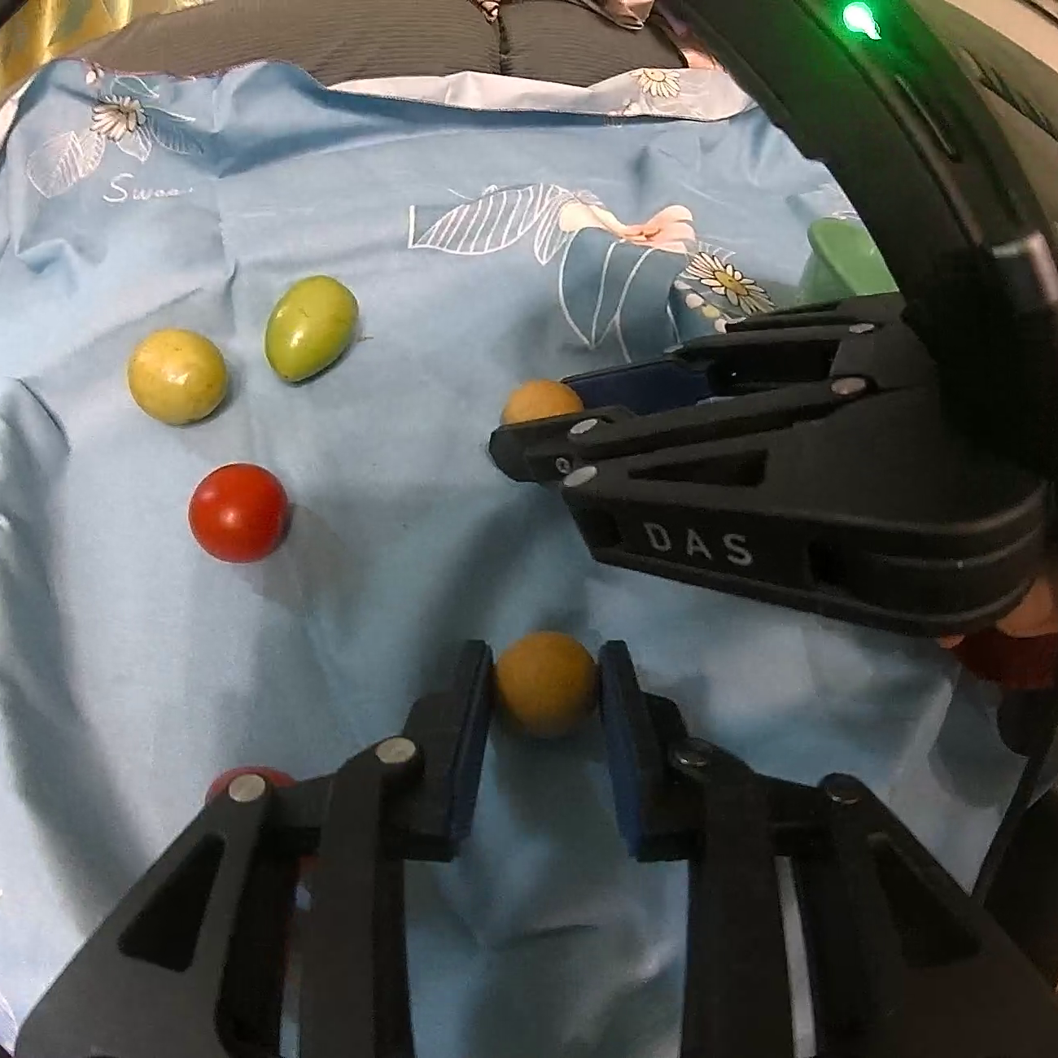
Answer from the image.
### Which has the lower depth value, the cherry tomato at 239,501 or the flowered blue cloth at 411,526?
the cherry tomato

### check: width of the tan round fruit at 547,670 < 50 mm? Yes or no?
yes

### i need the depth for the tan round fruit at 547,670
107 mm

